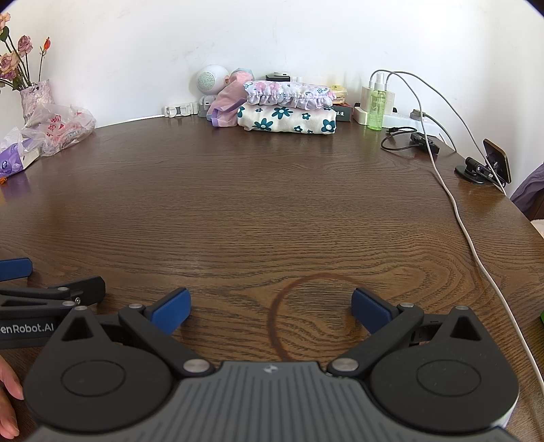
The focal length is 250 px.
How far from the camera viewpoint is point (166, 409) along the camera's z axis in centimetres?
3.8

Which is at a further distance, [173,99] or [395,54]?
[173,99]

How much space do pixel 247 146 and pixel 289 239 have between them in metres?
0.227

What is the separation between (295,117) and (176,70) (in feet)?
1.352

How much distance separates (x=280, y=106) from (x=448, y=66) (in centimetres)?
53.1

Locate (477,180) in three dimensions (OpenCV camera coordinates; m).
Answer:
(0.335, -0.081, 0.308)

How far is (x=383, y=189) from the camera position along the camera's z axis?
27.3 cm

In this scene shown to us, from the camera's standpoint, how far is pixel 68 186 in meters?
0.301

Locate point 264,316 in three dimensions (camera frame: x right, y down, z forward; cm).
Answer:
(-0.5, 5.3, 14.8)

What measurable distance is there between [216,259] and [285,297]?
6.1 cm

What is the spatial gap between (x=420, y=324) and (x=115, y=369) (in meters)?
0.097

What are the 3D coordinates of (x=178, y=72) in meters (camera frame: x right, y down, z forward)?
(-0.254, -0.427, 0.558)

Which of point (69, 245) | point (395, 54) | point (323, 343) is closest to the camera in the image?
point (323, 343)

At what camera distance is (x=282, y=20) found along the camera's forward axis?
46.5 centimetres

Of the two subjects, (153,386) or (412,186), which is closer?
(153,386)

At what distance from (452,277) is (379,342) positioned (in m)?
0.153

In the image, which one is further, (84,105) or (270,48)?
(84,105)

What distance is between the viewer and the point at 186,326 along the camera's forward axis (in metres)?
0.140

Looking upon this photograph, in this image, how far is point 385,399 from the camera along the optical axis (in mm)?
40

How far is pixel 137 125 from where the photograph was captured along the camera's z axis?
1.856ft

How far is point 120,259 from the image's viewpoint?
183mm

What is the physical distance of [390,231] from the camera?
0.699 ft

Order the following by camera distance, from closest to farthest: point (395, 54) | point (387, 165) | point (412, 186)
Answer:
point (412, 186) < point (387, 165) < point (395, 54)
